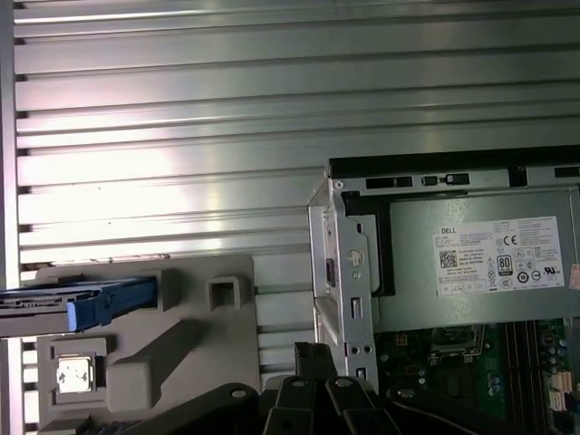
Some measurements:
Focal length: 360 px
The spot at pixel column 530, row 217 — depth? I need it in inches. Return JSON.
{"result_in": 8.5}
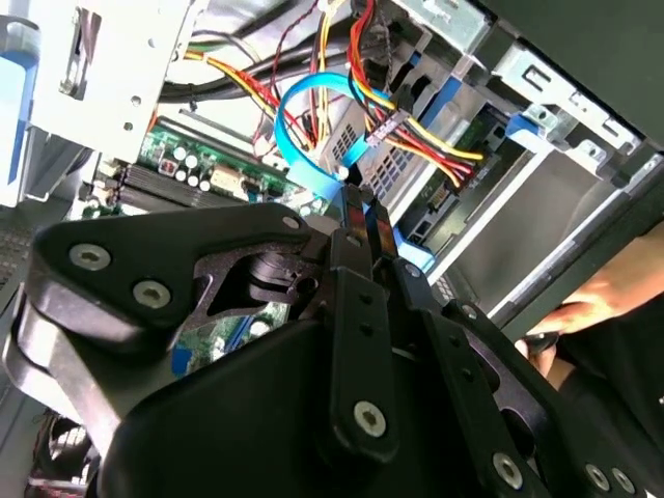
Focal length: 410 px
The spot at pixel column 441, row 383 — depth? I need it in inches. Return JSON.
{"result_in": 3.2}
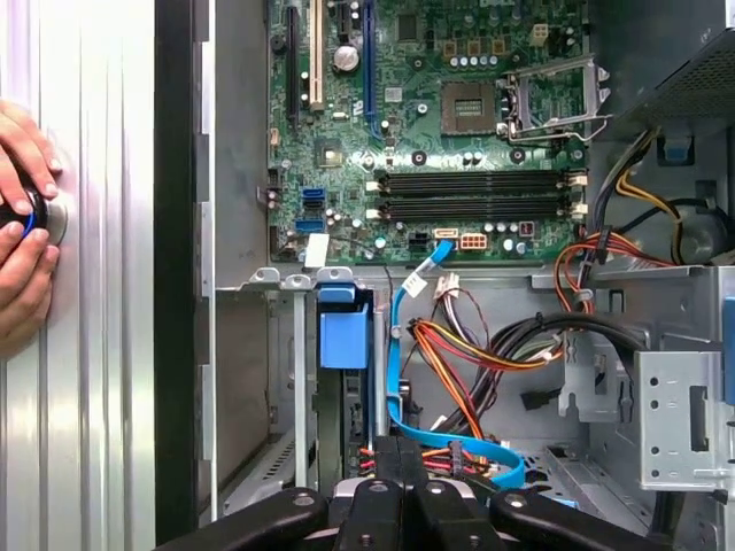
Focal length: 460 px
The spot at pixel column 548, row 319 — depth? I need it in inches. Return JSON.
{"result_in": 11.9}
